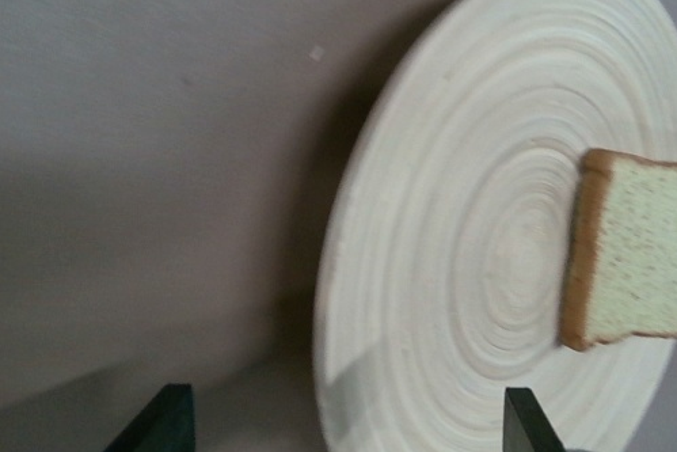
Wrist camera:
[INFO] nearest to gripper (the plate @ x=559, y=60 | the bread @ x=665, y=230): The plate
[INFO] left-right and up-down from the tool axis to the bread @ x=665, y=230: Right: 0.177 m, up: 0.030 m
